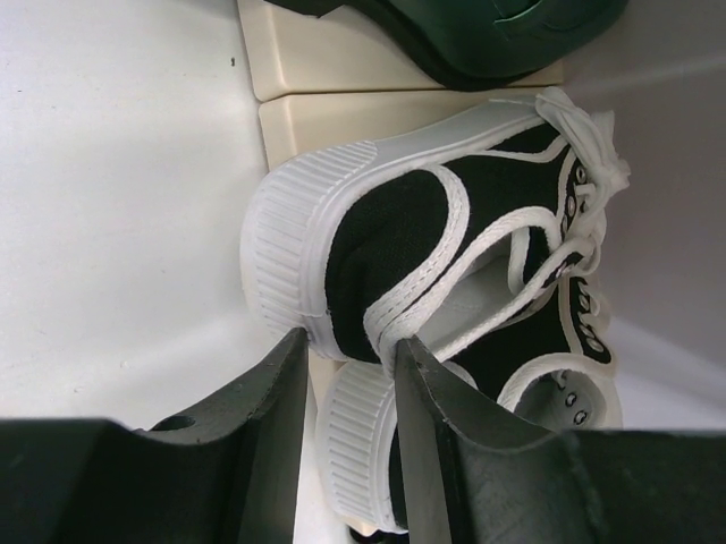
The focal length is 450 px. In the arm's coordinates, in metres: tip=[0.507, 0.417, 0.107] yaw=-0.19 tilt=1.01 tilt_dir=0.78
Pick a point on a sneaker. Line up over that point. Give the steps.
Sneaker: at (429, 232)
Going straight down, the gripper lands at: (241, 306)
Error right in the image ≈ 0.005 m
Error up in the image ≈ 0.034 m
Image right, in the arm's axes = (cos(yaw), sin(yaw)) = (cos(-0.19), sin(-0.19)) = (0.982, -0.189)
Image up, in the arm's axes = (-sin(yaw), cos(yaw)) = (0.189, 0.982)
Move = error right × image right + error up × image up = 0.005 × (0.982, -0.189) + 0.034 × (0.189, 0.982) = (0.011, 0.032) m
Goal = tip + move = (0.507, 0.417) + (0.011, 0.032) = (0.518, 0.449) m
Distance to move = √(0.011² + 0.032²) = 0.034 m
Lined up before the move (within 0.02 m)? 0.034 ≥ 0.02, so no
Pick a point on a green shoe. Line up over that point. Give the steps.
Green shoe: at (472, 44)
Going straight down, the gripper lands at: (241, 306)
Error right in the image ≈ 0.085 m
Error up in the image ≈ 0.121 m
Image right, in the arm's axes = (cos(yaw), sin(yaw)) = (cos(-0.19), sin(-0.19)) = (0.982, -0.189)
Image up, in the arm's axes = (-sin(yaw), cos(yaw)) = (0.189, 0.982)
Move = error right × image right + error up × image up = 0.085 × (0.982, -0.189) + 0.121 × (0.189, 0.982) = (0.106, 0.103) m
Goal = tip + move = (0.507, 0.417) + (0.106, 0.103) = (0.613, 0.520) m
Distance to move = √(0.106² + 0.103²) = 0.148 m
Lined up before the move (within 0.02 m)? 0.148 ≥ 0.02, so no
